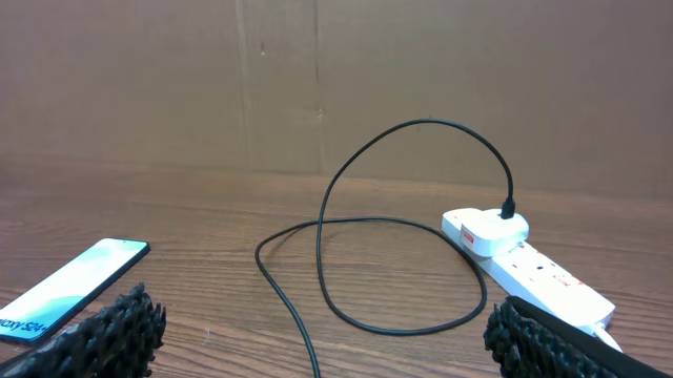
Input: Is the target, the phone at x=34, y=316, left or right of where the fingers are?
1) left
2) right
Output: 1) left
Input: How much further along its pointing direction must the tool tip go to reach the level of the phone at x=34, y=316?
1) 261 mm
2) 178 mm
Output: 2) 178 mm
